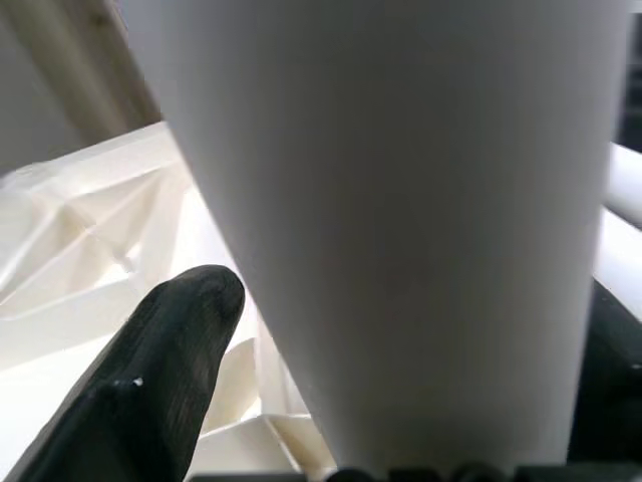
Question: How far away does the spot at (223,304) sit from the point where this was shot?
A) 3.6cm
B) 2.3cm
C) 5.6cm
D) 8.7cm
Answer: D

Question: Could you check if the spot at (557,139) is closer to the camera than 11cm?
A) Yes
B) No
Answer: A

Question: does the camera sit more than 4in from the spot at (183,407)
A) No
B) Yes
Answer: A

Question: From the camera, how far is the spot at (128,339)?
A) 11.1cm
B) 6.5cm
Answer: B

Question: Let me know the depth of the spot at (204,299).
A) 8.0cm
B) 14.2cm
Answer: A

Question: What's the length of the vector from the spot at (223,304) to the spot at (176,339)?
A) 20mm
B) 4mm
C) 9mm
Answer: A

